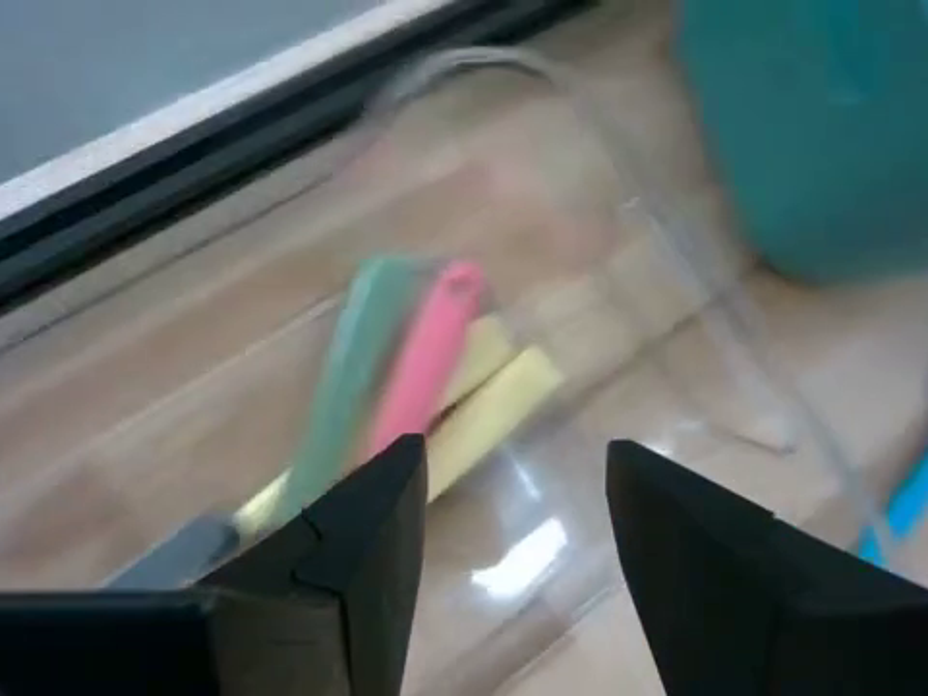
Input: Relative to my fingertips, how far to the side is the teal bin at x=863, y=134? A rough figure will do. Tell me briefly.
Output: It's 109 millimetres right.
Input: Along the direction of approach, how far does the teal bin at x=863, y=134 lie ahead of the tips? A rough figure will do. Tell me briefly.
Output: I'd say 100 millimetres.
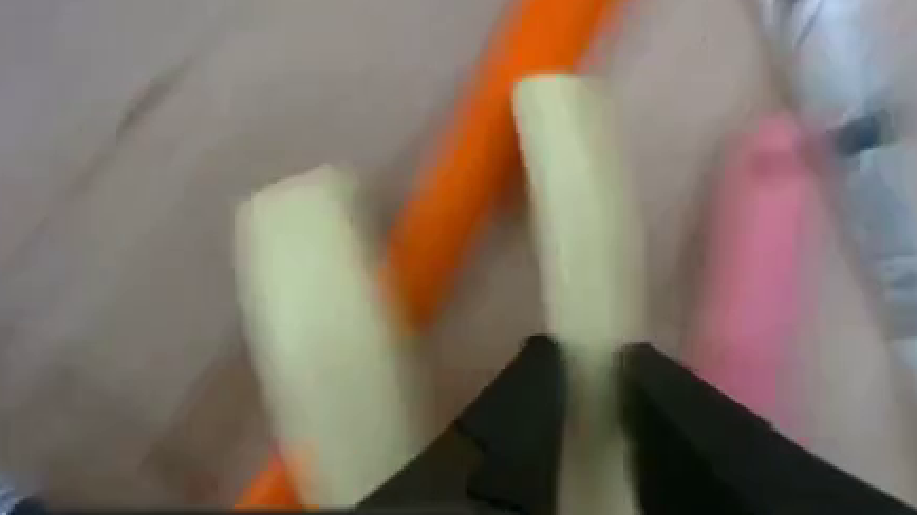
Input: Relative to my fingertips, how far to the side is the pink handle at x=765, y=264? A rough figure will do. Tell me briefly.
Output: It's 33 millimetres right.
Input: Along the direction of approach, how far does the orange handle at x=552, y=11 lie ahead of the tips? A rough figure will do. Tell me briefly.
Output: I'd say 29 millimetres.
